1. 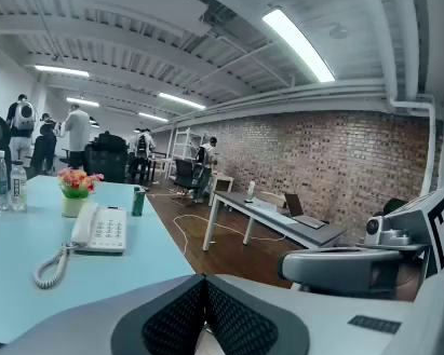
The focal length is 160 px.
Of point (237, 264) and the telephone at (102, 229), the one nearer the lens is the telephone at (102, 229).
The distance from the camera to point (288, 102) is 2.9 metres.
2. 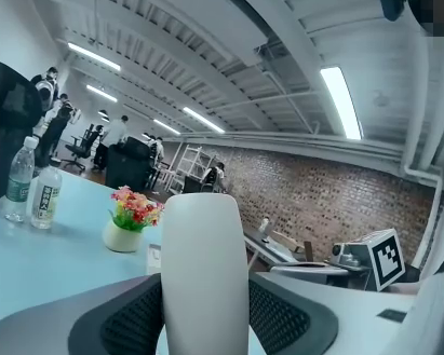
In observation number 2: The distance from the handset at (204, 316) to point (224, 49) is 2.4 metres.
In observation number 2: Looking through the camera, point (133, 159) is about 1.4 metres away.
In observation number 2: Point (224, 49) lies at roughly 1.8 metres from the camera.
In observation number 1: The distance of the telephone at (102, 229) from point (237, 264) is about 1.6 metres.
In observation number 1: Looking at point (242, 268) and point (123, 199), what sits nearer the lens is point (123, 199).
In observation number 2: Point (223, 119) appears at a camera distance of 4.8 metres.
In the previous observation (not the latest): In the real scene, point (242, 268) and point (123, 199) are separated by 1.5 metres, point to point.
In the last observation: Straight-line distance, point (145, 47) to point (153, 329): 3.9 metres.
